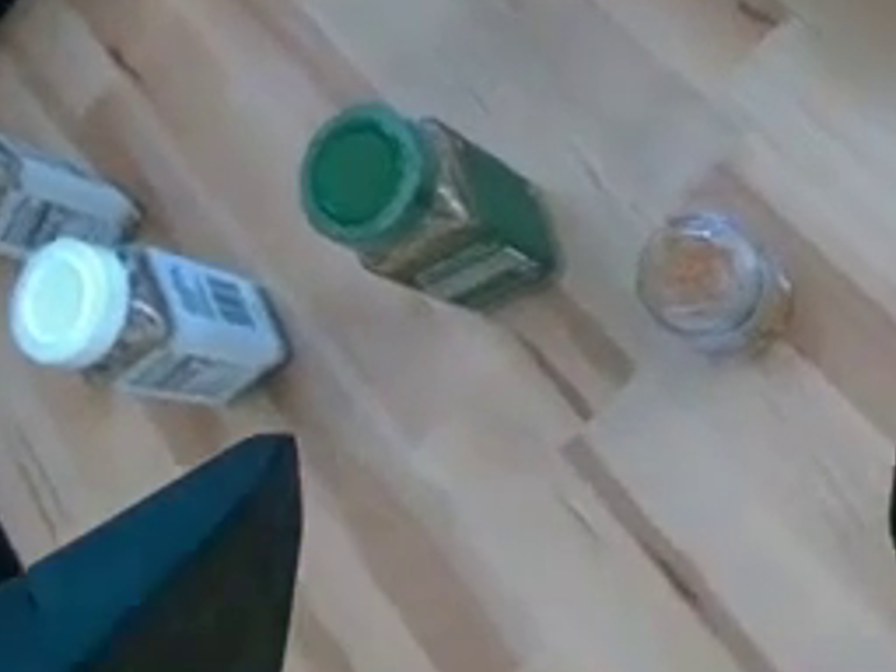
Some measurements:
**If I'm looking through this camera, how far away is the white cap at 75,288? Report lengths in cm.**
Roughly 40.0 cm.

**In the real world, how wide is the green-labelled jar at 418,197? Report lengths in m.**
Roughly 0.055 m.

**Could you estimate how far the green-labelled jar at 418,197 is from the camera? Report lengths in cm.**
Roughly 34.5 cm.

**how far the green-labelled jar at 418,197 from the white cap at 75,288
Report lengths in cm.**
Roughly 13.9 cm.

